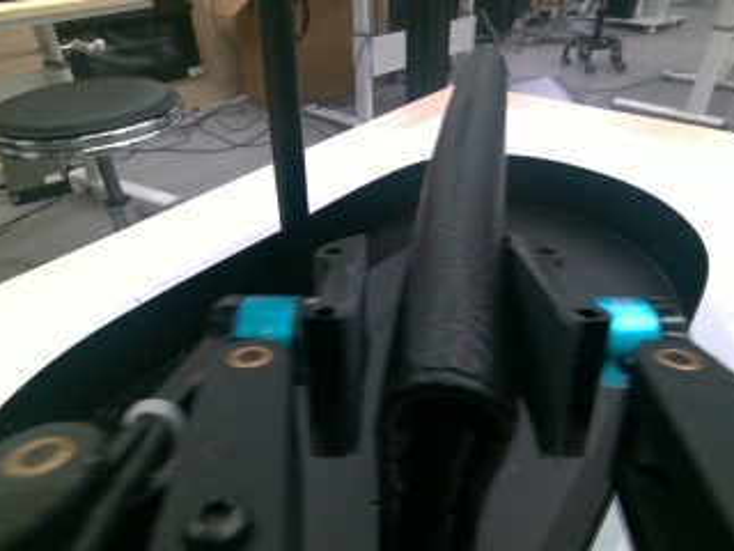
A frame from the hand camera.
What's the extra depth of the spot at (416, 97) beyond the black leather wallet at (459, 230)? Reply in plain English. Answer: Relative to the black leather wallet at (459, 230), the spot at (416, 97) is further back by 115.3 cm.
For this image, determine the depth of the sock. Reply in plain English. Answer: This photo doesn't show any sock.
